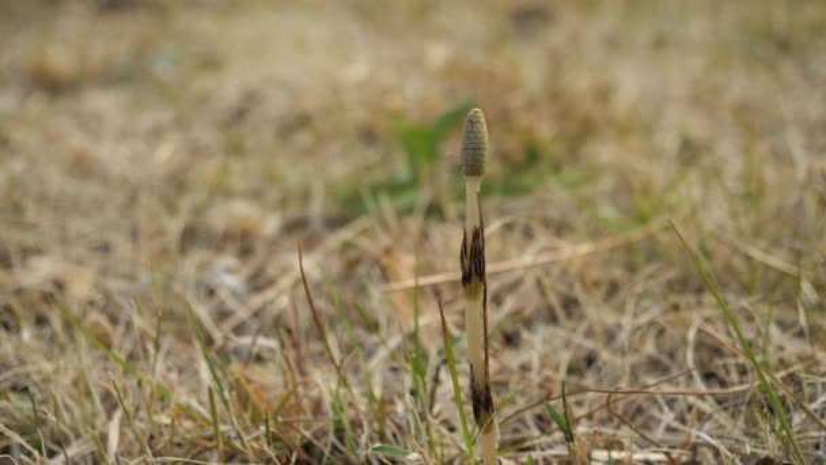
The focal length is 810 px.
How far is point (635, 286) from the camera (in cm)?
43.7
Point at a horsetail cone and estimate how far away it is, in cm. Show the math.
Position in the image: (474, 144)
Edges: (473, 176), (476, 109)
Span in pixels = √((476 - 473)² + (176 - 109)²) = 67 px
Real span ≈ 2.1 cm
Depth = focal length · real span / span in pixels = 810 · 2.1 / 67 = 25.4 cm
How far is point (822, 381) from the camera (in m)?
0.338
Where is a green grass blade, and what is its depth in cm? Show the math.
Position in the image: (131, 369)
Edges: (60, 312), (207, 422)
Span in pixels = √((207 - 60)² + (422 - 312)²) = 184 px
Real span ≈ 7.6 cm
Depth = focal length · real span / span in pixels = 810 · 7.6 / 184 = 33.5 cm
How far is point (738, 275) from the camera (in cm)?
43.2
